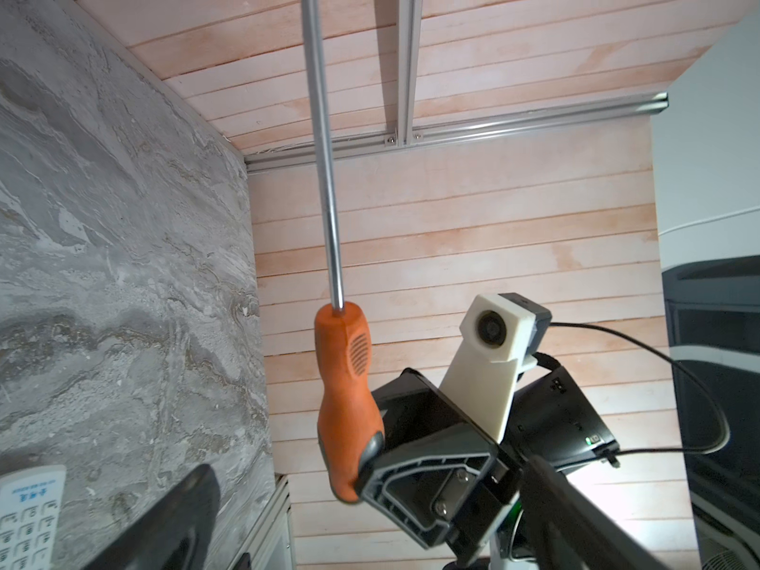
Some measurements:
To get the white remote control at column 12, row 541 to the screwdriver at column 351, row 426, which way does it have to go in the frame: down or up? Up
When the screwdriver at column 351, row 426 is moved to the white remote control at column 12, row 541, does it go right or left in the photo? Left
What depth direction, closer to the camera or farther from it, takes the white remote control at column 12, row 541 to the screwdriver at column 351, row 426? Closer
